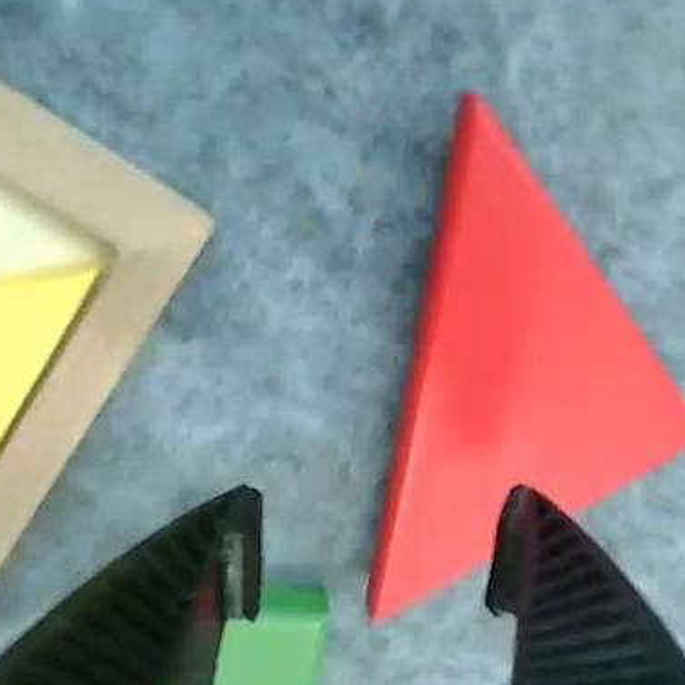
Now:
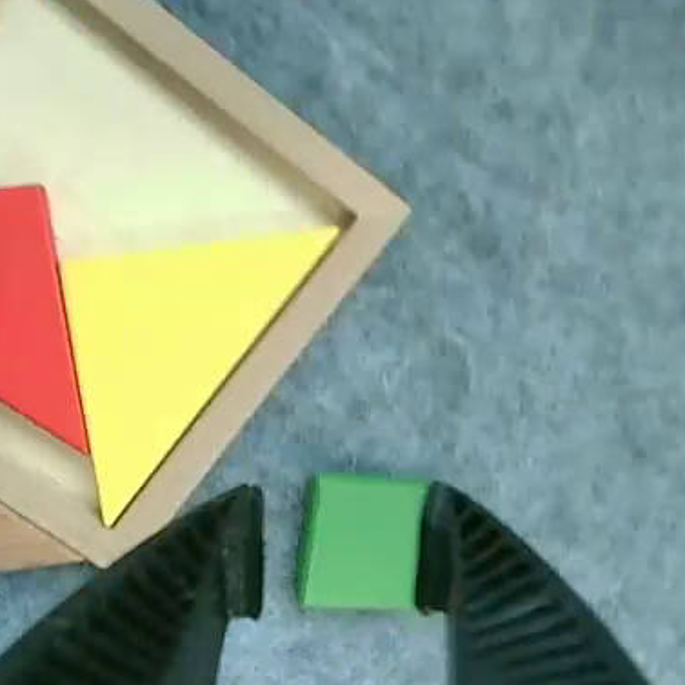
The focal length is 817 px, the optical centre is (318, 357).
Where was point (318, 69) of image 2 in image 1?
out of view
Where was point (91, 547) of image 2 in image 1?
out of view
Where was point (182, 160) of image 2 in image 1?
out of view
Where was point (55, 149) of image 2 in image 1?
out of view
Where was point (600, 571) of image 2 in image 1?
hidden
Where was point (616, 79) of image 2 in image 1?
out of view
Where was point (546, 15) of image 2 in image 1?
out of view
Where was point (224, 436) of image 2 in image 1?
out of view
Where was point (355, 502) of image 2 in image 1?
hidden
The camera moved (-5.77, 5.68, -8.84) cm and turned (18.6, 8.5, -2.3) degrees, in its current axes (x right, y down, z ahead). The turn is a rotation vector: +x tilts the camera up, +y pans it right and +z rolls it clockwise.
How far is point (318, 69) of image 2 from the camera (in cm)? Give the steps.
In image 1: out of view, so can't triangulate
Estimated depth ~ 20.8 cm
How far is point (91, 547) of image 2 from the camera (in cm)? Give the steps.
In image 1: out of view, so can't triangulate
Estimated depth ~ 20.8 cm
